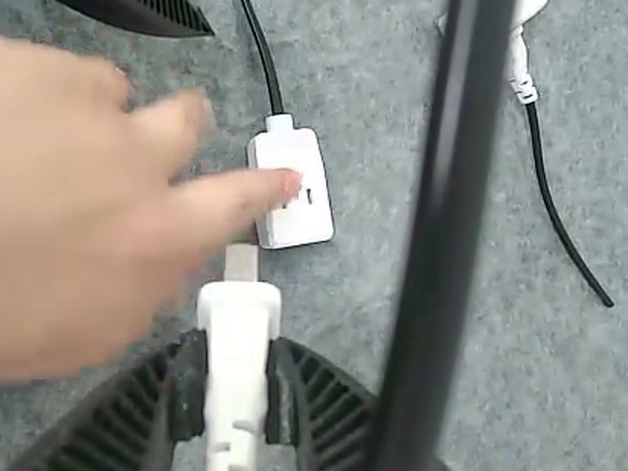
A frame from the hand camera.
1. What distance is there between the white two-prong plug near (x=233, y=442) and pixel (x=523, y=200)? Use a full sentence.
The estimated distance from pixel (x=523, y=200) to the white two-prong plug near (x=233, y=442) is 0.273 meters.
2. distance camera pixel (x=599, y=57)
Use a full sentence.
Measured from the camera, pixel (x=599, y=57) is 0.387 meters away.
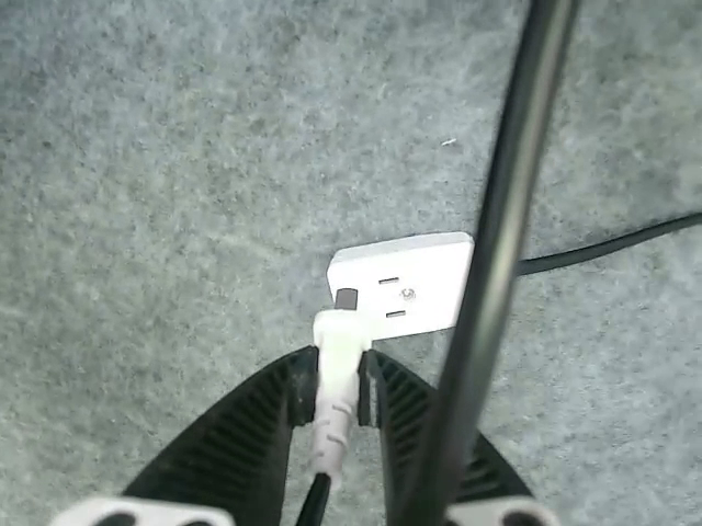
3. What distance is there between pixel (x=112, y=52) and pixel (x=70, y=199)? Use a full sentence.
The estimated distance from pixel (x=70, y=199) to pixel (x=112, y=52) is 0.058 meters.
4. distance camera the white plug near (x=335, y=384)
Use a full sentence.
Measured from the camera, the white plug near (x=335, y=384) is 0.128 meters away.
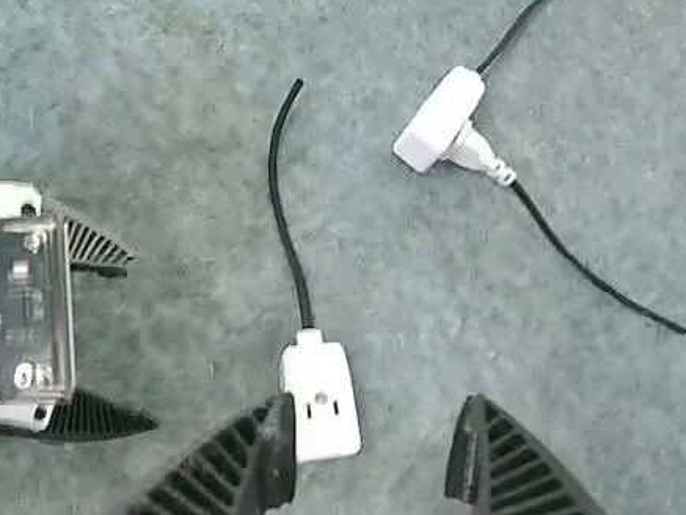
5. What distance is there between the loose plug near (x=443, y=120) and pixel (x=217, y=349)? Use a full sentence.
The estimated distance from pixel (x=217, y=349) to the loose plug near (x=443, y=120) is 0.149 meters.
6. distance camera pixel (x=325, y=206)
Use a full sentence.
Measured from the camera, pixel (x=325, y=206) is 0.343 meters away.
